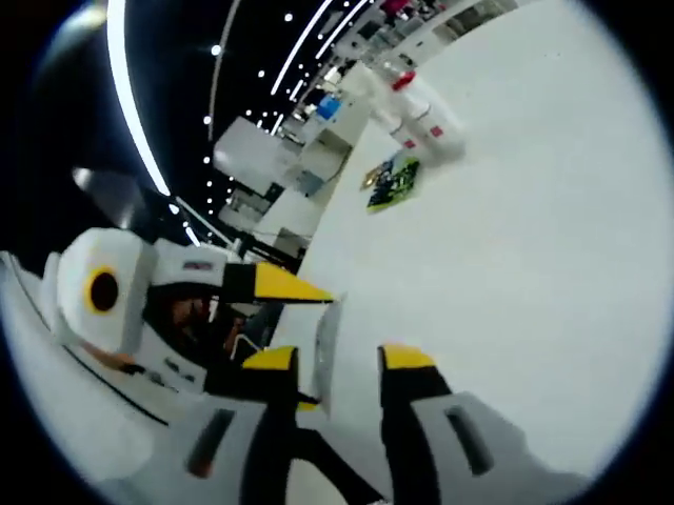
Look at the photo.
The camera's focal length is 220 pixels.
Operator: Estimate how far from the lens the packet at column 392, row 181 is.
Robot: 373 millimeters
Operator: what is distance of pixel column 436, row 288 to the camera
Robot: 198 millimeters
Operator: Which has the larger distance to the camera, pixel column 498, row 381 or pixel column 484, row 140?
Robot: pixel column 484, row 140
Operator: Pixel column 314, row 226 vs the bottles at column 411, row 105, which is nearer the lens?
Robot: the bottles at column 411, row 105
